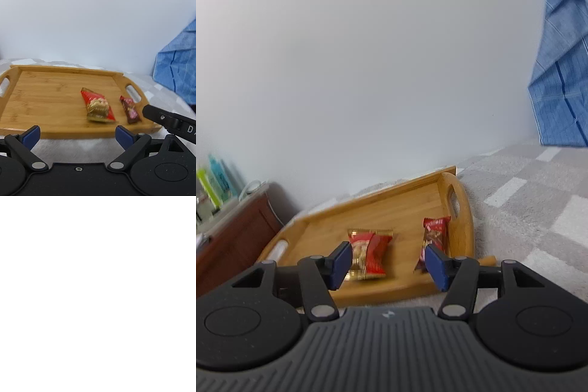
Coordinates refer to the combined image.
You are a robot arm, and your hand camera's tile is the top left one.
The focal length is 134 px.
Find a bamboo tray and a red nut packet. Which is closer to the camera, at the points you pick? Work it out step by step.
Bamboo tray: pixel (47, 96), depth ≈ 30.9 cm
Red nut packet: pixel (98, 109), depth ≈ 24.3 cm
Compare the depths: 24.3 < 30.9
Answer: red nut packet
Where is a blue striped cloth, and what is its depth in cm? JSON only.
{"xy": [189, 67], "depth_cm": 53.2}
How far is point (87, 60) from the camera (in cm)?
58.9
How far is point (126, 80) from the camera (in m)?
0.389
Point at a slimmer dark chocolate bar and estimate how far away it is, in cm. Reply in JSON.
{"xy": [130, 109], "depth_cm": 28.3}
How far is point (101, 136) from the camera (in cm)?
23.5
